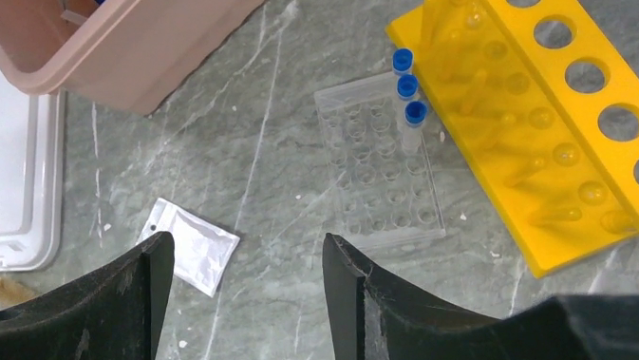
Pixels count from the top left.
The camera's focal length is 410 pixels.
### Does the pink bin near x=121, y=58 come after or before the image centre in a left-to-right scan?
before

### Tapping the pink bin near x=121, y=58 on its right edge sends it which way, away from the centre or toward the centre of the image?
away from the centre

